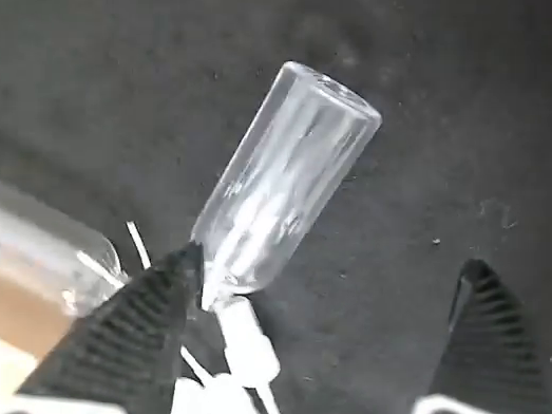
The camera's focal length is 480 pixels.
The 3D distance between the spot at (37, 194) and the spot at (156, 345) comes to 16.3 cm.
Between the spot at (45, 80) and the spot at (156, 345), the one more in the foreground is the spot at (156, 345).
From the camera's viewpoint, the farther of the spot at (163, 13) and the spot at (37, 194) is the spot at (37, 194).
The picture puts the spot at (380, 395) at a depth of 27.0 cm.
